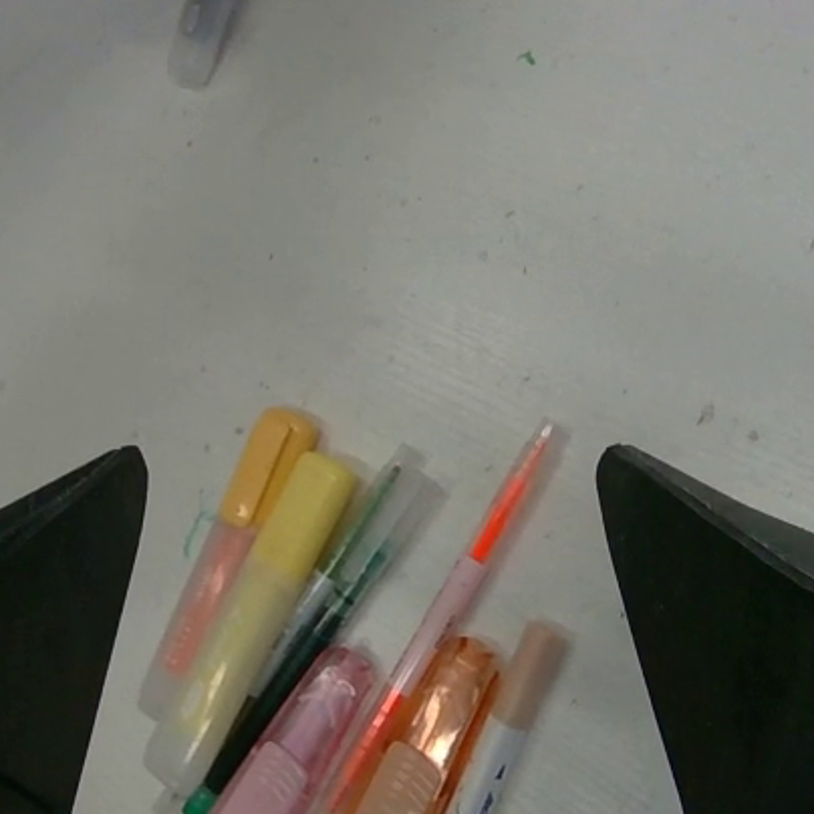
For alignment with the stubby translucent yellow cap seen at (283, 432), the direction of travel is left.
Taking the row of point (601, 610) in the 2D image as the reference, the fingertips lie above it.
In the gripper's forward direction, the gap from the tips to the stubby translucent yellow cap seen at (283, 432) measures 3 in.
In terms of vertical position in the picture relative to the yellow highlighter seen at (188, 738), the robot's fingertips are further up.
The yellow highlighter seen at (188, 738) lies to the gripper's left.
